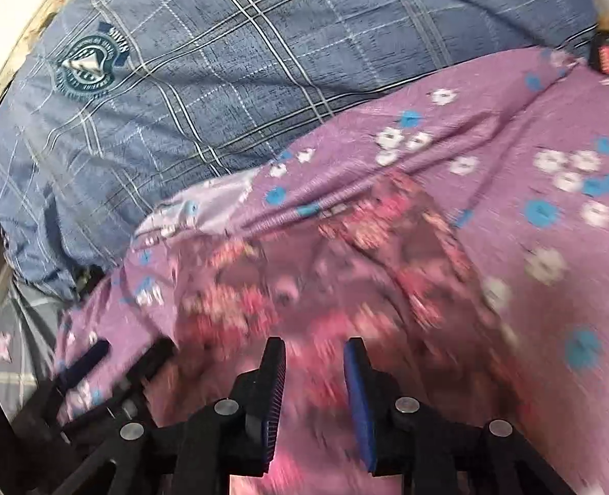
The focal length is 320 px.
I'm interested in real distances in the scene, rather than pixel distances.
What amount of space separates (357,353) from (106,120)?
0.447m

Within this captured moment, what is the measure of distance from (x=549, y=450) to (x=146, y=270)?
1.502 feet

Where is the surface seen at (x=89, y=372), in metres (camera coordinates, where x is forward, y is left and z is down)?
(0.190, 0.169, 0.094)

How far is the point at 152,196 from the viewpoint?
1.357 feet

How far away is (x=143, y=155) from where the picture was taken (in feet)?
1.249

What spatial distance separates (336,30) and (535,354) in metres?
0.344

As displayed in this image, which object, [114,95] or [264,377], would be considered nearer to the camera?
[264,377]

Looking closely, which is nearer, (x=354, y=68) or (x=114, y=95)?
(x=354, y=68)

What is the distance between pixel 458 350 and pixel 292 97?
0.307m

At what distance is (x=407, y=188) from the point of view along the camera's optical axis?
8.84 inches

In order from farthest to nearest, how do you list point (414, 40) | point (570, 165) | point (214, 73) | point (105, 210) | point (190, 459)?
point (105, 210) → point (214, 73) → point (414, 40) → point (570, 165) → point (190, 459)

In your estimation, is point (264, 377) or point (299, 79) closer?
point (264, 377)

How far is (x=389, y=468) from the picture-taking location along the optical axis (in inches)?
2.35

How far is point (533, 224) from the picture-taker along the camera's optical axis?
6.67 inches

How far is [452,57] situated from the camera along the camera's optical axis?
0.278 m

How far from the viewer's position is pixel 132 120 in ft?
1.170

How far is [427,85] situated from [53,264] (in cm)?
68.8

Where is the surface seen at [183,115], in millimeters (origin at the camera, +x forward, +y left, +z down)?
(351, 151, -166)

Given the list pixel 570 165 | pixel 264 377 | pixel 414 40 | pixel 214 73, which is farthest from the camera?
pixel 214 73

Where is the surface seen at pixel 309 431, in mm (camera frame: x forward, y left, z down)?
(129, -2, 85)

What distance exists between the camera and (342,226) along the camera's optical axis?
9.48 inches

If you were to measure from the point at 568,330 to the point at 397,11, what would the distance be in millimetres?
332

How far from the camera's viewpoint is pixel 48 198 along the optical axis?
0.441m
